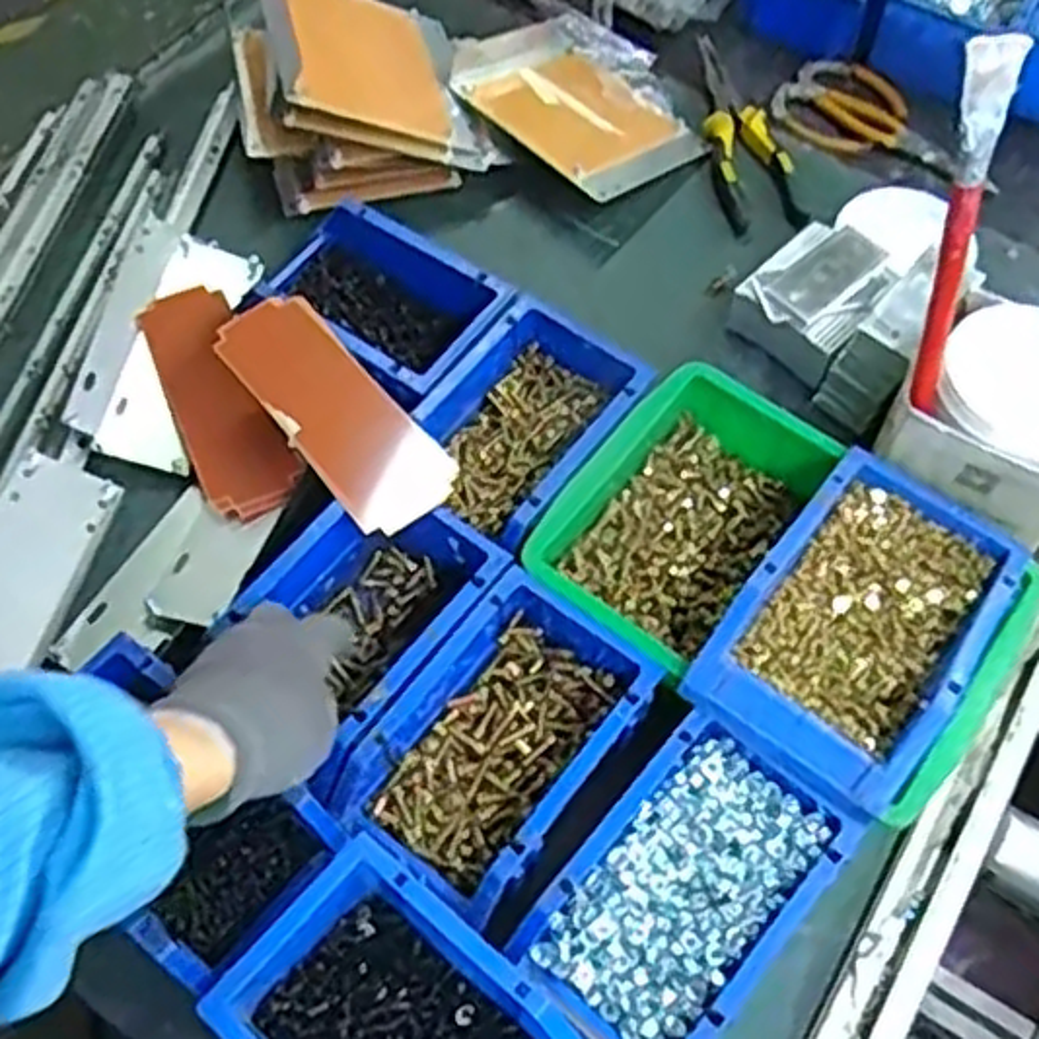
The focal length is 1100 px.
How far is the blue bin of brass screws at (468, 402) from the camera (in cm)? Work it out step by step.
Opposite edges: (636, 359), (490, 537)
True size across the line of sight: about 14.2 cm
Size in the image = sqrt((636 - 490)^2 + (537 - 359)^2) = 230 px
Distance from the camera = focal length * true size / size in the image = 1100 * 14.2 / 230 = 67.9 cm
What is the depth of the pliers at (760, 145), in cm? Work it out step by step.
Opposite edges: (697, 43), (747, 220)
True size across the line of sight: about 14.2 cm
Size in the image = sqrt((747 - 697)^2 + (220 - 43)^2) = 184 px
Distance from the camera = focal length * true size / size in the image = 1100 * 14.2 / 184 = 84.9 cm
